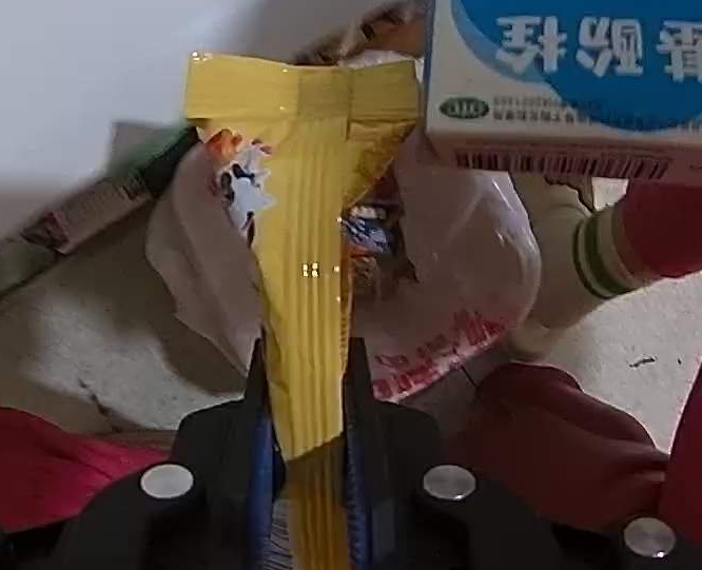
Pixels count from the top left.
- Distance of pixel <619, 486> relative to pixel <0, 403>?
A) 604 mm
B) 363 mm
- A
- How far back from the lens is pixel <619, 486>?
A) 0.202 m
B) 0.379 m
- B
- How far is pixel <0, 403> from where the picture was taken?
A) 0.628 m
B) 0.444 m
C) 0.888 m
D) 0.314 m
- A
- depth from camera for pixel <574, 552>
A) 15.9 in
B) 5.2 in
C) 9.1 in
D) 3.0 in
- D
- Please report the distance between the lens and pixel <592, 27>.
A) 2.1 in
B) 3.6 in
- B
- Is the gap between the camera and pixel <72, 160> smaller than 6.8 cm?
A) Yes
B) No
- B
